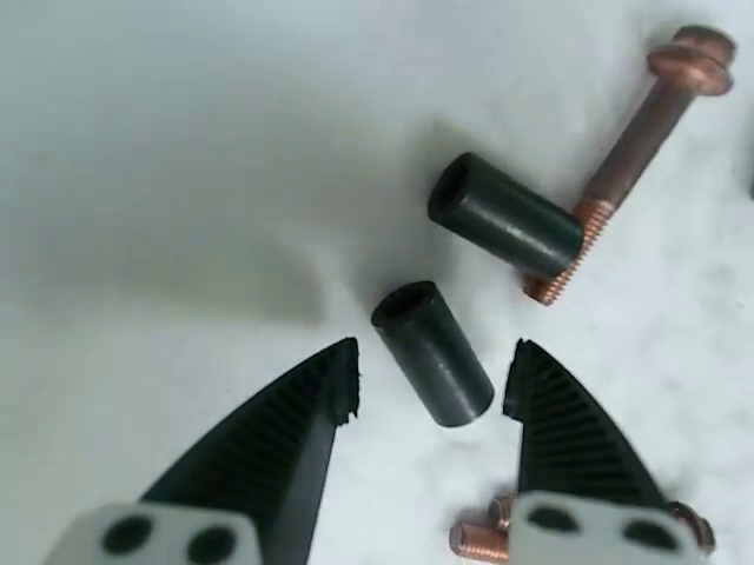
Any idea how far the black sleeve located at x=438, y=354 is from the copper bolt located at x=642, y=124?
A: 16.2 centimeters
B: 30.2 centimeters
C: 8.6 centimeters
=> C: 8.6 centimeters
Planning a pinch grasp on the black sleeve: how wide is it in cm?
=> 1.9 centimeters
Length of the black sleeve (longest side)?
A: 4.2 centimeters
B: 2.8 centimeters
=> A: 4.2 centimeters
